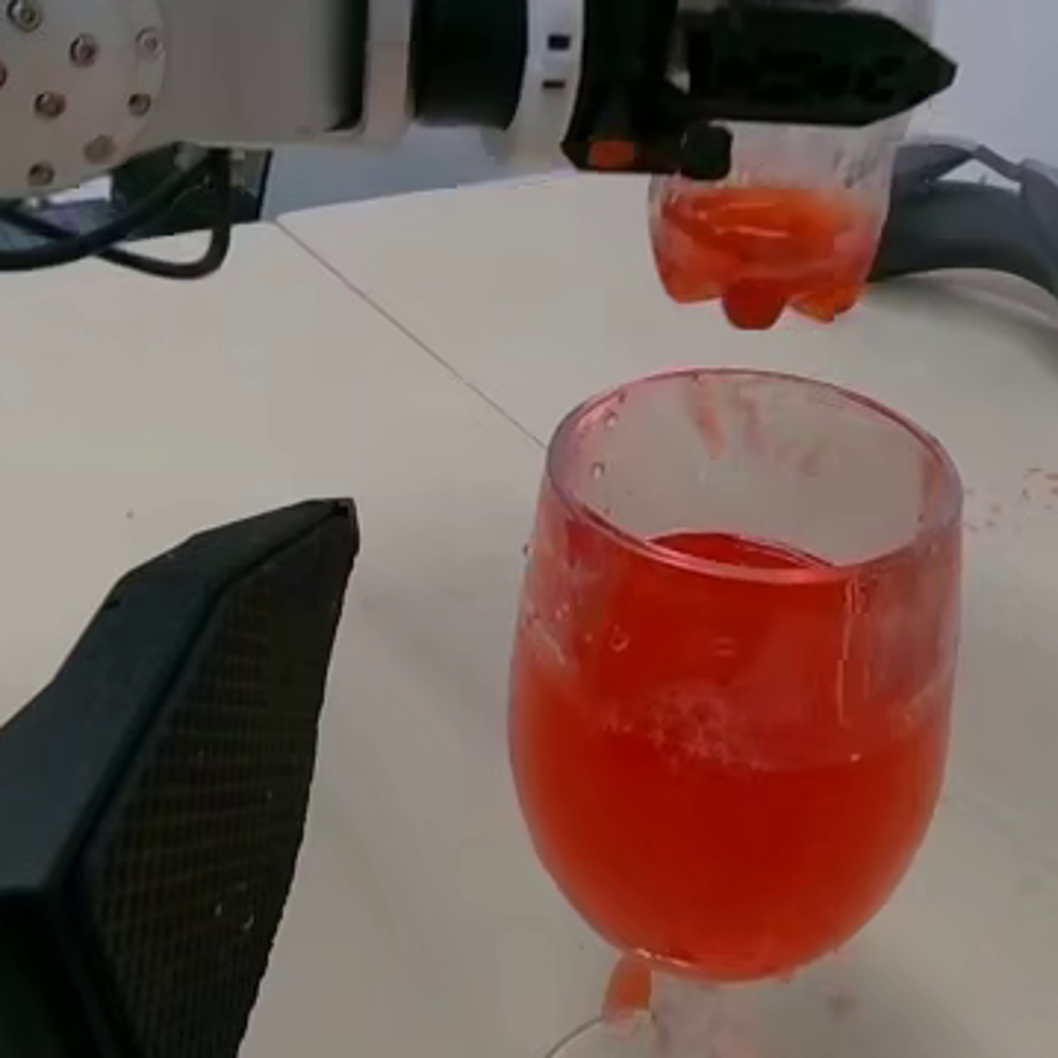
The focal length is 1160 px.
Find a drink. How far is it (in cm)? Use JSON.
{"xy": [732, 794], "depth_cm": 15.3}
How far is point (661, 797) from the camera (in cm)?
15.6
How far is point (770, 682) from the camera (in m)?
0.15
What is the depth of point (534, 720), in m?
0.17
